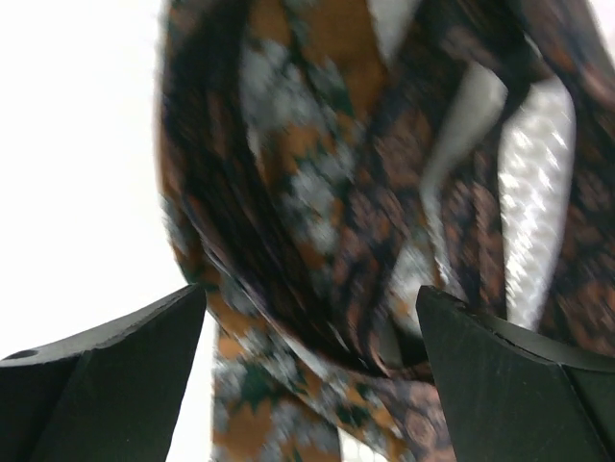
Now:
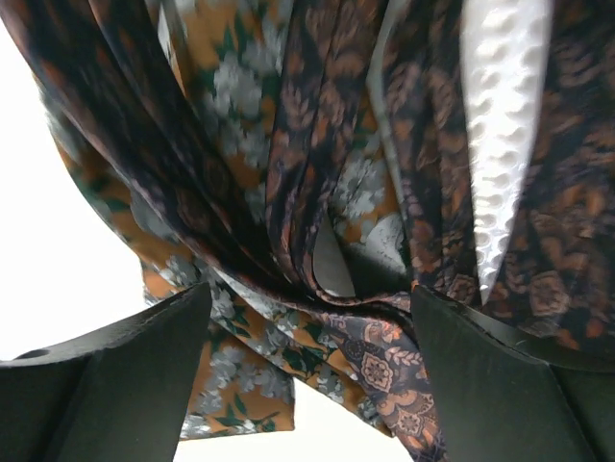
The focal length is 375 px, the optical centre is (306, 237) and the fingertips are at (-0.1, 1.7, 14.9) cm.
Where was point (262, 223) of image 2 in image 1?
[324, 297]
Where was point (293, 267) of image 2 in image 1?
[355, 340]
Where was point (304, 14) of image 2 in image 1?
[373, 141]
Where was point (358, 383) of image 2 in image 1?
[400, 436]
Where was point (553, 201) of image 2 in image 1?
[577, 291]
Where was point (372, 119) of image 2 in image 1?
[422, 217]
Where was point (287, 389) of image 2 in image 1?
[337, 443]
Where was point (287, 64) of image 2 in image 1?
[358, 177]
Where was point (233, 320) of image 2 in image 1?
[294, 380]
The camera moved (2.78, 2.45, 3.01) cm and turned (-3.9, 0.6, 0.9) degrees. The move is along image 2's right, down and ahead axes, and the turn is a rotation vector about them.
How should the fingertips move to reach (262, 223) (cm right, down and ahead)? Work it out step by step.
In image 1: (324, 297)
Lens distortion: small
With the camera's turn undone = (324, 297) rotated by (3.9, -0.6, -0.9) degrees = (321, 271)
Parallax in x = 321 - 262 = 59 px
Pixels from centre = 321 - 306 = 15 px
Depth = (focal length * move right - pixels from centre * move ahead) / parallax = (375 * 2.78 - 15 * 3.01) / 59 = (1042.5 - 45.15) / 59 = 997.35 / 59 = 16.9 cm
Right of the camera = (x - centre x) * depth / focal length = (262 - 306) * 16.9 / 375 = -2.0 cm
Down from the camera = (y - centre y) * depth / focal length = (223 - 237) * 16.9 / 375 = -0.6 cm
From the fingertips = (right, down, depth) - fingertips = (-2.0, -0.6, 16.9) - (-0.1, 1.7, 14.9) = (-1.9, -2.3, 2.0) cm
Would the fingertips close on that exact spot? no
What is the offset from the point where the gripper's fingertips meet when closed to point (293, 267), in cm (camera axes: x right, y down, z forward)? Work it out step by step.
In image 1: (355, 340)
Lens distortion: small
With the camera's turn undone = (355, 340) rotated by (3.9, -0.6, -0.9) degrees = (352, 312)
Parallax in x = 352 - 293 = 59 px
Pixels from centre = 352 - 306 = 46 px
Depth = (focal length * move right - pixels from centre * move ahead) / parallax = (375 * 2.78 - 46 * 3.01) / 59 = (1042.5 - 138.46) / 59 = 904.04 / 59 = 15.3 cm
Right of the camera = (x - centre x) * depth / focal length = (293 - 306) * 15.3 / 375 = -0.5 cm
Down from the camera = (y - centre y) * depth / focal length = (267 - 237) * 15.3 / 375 = 1.2 cm
From the fingertips = (right, down, depth) - fingertips = (-0.5, 1.2, 15.3) - (-0.1, 1.7, 14.9) = (-0.4, -0.5, 0.4) cm
Would the fingertips close on that exact spot? maybe
